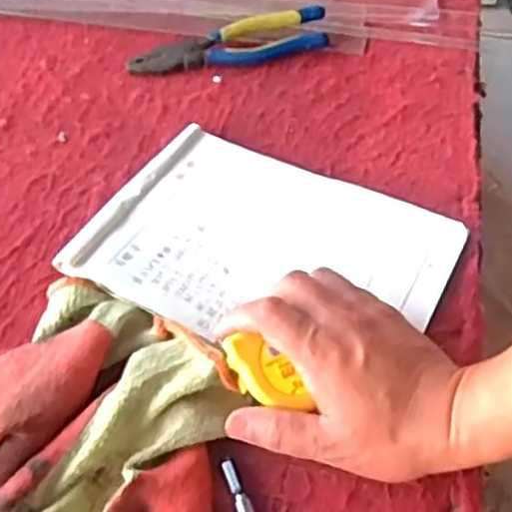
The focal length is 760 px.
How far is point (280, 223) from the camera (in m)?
0.56
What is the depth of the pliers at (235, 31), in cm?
73.2
